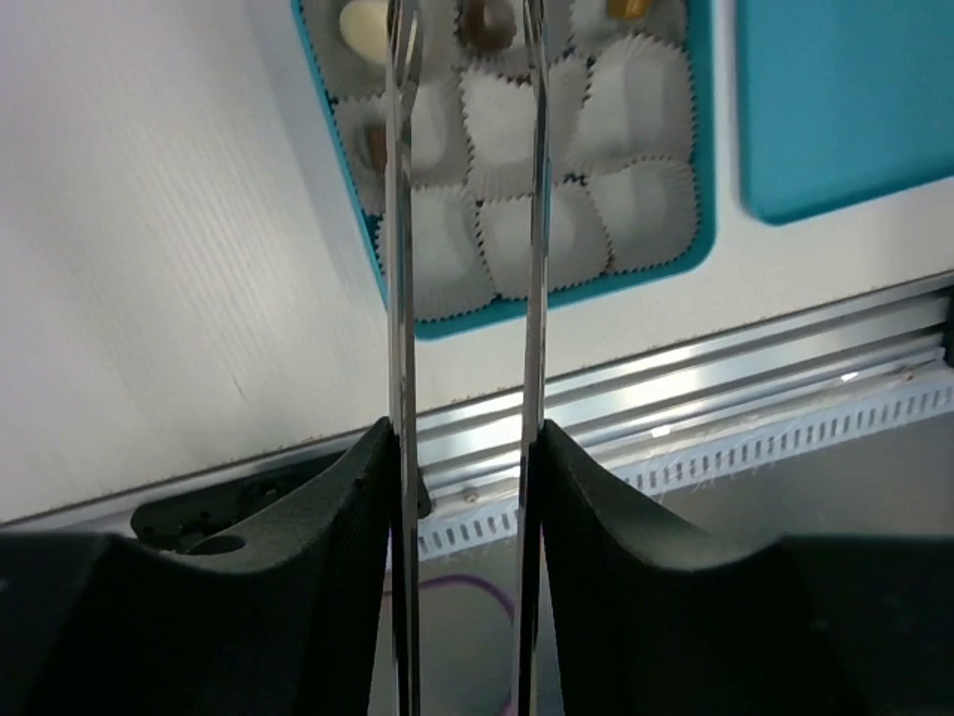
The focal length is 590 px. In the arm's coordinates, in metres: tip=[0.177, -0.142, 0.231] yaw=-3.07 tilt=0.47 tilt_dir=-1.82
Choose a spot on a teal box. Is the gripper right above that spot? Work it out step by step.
Teal box: at (504, 309)
Where the gripper would land: (413, 248)
Offset right in the image ≈ 0.050 m
Offset up in the image ≈ -0.036 m
Image right, in the arm's axes = (cos(yaw), sin(yaw)) = (cos(-3.07), sin(-3.07)) = (-0.997, -0.072)
Image up, in the arm's axes = (-sin(yaw), cos(yaw)) = (0.072, -0.997)
Move = offset right × image right + offset up × image up = 0.050 × (-0.997, -0.072) + (-0.036) × (0.072, -0.997) = (-0.052, 0.032) m
Goal = tip + move = (0.177, -0.142) + (-0.052, 0.032) = (0.125, -0.110) m
Distance to move = √((-0.052)² + 0.032²) = 0.061 m
Lined up (within 0.02 m)? 0.061 ≥ 0.02, so no
